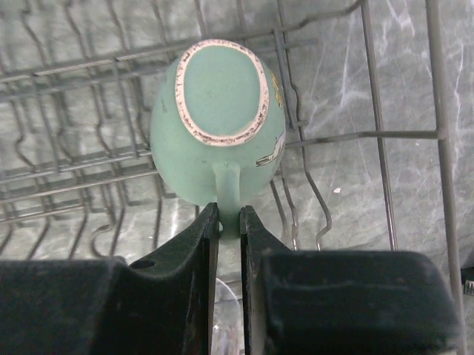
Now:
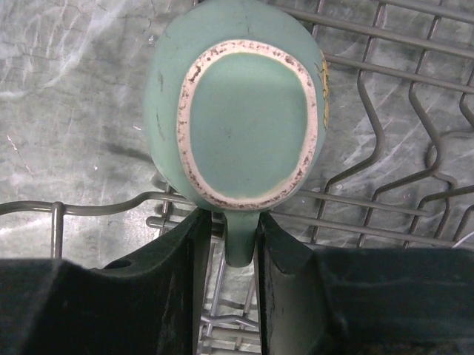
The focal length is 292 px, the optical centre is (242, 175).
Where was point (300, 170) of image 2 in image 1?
moved
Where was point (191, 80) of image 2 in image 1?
moved
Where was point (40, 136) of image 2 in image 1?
out of view
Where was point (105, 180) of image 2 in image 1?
out of view
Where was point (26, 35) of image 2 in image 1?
out of view
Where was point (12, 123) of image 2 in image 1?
out of view
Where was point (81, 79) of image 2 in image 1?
out of view
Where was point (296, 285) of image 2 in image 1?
on the gripper
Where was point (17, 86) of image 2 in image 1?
out of view
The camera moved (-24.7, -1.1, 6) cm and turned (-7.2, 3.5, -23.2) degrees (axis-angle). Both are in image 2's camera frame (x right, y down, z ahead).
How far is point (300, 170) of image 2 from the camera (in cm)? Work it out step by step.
Match in image 1: it moved, so can't triangulate
Estimated depth ≈ 9.4 cm
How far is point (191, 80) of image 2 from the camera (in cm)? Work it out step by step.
Match in image 1: it moved, so can't triangulate
Estimated depth ≈ 8.2 cm
